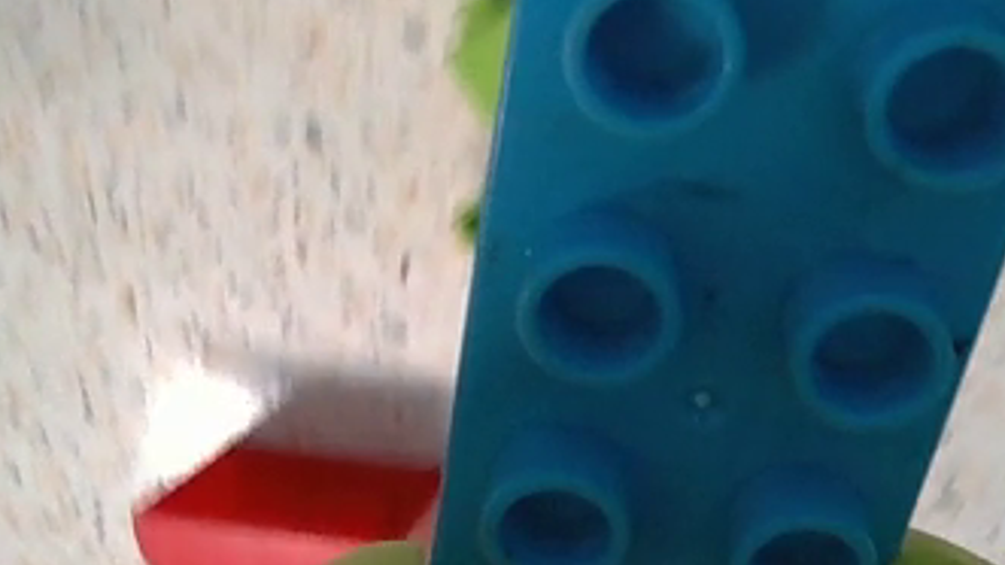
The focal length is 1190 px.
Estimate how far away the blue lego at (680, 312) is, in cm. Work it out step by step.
True span: about 3.1 cm
Endpoints: (474, 274), (963, 366)
Apparent span = sqrt((963 - 474)^2 + (366 - 274)^2) = 498 px
Depth = focal length * true span / apparent span = 1190 * 3.1 / 498 = 7.4 cm
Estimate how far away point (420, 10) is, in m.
0.208
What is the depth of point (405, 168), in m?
0.213
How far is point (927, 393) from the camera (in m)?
0.073
